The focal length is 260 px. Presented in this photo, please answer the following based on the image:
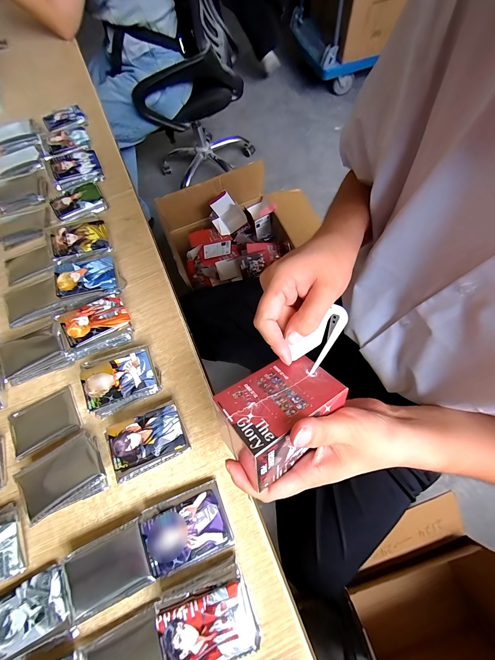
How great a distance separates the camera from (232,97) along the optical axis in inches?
49.96

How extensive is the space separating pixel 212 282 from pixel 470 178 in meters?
0.730

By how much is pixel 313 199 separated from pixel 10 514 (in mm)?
1663

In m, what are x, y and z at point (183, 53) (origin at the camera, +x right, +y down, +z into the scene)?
(-0.264, -1.146, 1.078)

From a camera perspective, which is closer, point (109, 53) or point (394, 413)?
point (394, 413)

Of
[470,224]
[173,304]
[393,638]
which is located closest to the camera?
[470,224]

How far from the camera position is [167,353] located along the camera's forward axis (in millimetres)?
377

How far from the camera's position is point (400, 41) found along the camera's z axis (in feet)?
0.736

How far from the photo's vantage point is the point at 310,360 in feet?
0.807

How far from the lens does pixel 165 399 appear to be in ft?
1.161

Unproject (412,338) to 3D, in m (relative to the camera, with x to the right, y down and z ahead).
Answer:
(0.199, 0.010, 0.315)

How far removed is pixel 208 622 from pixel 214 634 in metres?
0.011

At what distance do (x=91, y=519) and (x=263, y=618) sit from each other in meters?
0.220

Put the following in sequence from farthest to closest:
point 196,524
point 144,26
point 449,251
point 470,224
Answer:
point 144,26
point 196,524
point 449,251
point 470,224

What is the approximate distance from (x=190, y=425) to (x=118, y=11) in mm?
1727

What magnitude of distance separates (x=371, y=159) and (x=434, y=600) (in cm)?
110.3

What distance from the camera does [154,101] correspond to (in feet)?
3.591

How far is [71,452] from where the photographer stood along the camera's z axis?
310 millimetres

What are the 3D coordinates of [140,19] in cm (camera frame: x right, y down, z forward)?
(-45.5, -132.3, 110.9)

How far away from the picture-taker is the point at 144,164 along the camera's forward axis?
5.212ft

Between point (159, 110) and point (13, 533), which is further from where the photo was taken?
point (159, 110)

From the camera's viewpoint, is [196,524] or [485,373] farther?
[196,524]

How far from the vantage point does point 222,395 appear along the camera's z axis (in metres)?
0.225
